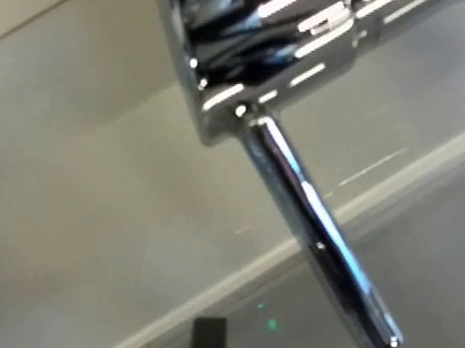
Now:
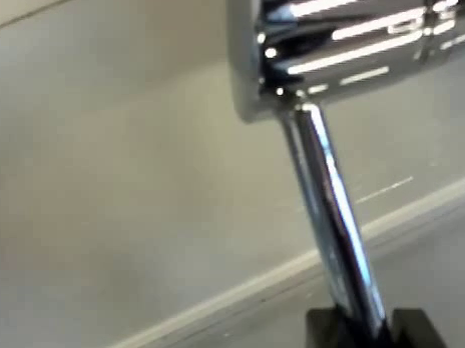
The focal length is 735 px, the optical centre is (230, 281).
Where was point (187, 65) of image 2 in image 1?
[144, 74]
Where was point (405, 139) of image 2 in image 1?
[369, 121]
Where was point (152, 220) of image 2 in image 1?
[124, 232]
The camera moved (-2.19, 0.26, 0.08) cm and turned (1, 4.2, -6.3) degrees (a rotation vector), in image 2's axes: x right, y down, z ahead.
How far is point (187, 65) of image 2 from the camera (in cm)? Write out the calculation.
In image 1: (144, 74)
Lens distortion: small
Corrected for the turn = (144, 74) rotated by (-1, -4.2, 6.3) degrees = (112, 75)
Disparity in x = 112 - 187 = -75 px
Pixels from centre = 112 - 230 = -118 px
Depth = (focal length * move right - pixels from centre * move ahead) / disparity = (735 * (-2.19) - (-118) * 0.08) / (-75) = (-1609.65 - (-9.44)) / (-75) = -1600.21 / (-75) = 21.3 cm
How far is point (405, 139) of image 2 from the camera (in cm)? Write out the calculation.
In image 1: (369, 121)
Lens distortion: small
Corrected for the turn = (369, 121) rotated by (-1, -4.2, 6.3) degrees = (329, 149)
Disparity in x = 329 - 405 = -76 px
Pixels from centre = 329 - 230 = 99 px
Depth = (focal length * move right - pixels from centre * move ahead) / disparity = (735 * (-2.19) - 99 * 0.08) / (-76) = (-1609.65 - 7.92) / (-76) = -1617.57 / (-76) = 21.3 cm
